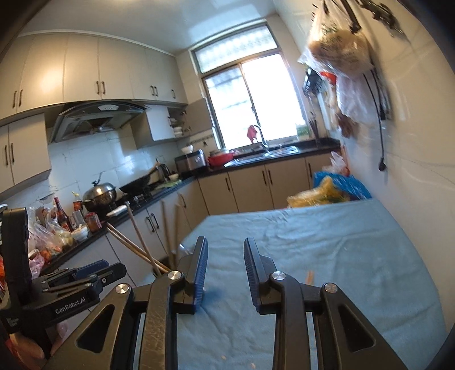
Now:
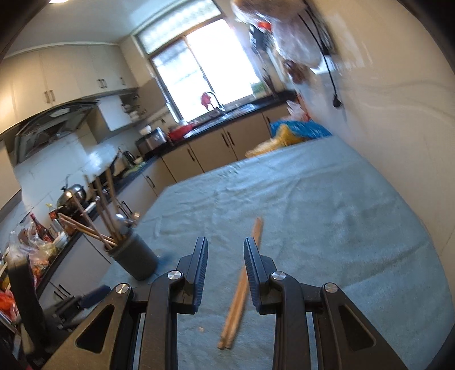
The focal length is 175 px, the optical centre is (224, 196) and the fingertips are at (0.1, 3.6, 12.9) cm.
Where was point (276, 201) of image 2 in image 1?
[325, 258]
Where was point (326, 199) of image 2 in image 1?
[367, 263]
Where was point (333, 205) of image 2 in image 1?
[372, 268]
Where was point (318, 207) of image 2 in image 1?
[360, 269]
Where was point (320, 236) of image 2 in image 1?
[361, 294]
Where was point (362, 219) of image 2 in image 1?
[394, 283]
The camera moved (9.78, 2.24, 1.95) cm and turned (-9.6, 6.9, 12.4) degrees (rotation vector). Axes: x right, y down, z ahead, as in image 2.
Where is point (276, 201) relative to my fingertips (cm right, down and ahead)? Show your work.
Same point in image 1: (325, 258)
Lens distortion: too large to triangulate
Estimated depth ~ 34.9 cm
Right of the camera ~ 10.8 cm
Down from the camera ~ 1.0 cm
From the fingertips = (right, down, depth) - fingertips = (10.8, 1.0, 34.9) - (0.1, 3.6, 12.9) = (10.7, -2.6, 22.0) cm
Between the fingers? no
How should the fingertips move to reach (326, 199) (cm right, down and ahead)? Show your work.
Same point in image 1: (367, 263)
Lens distortion: too large to triangulate
Estimated depth ~ 28.5 cm
Right of the camera ~ 18.9 cm
Down from the camera ~ 0.6 cm
From the fingertips = (right, down, depth) - fingertips = (18.9, 0.6, 28.5) - (0.1, 3.6, 12.9) = (18.8, -3.0, 15.6) cm
Between the fingers? no
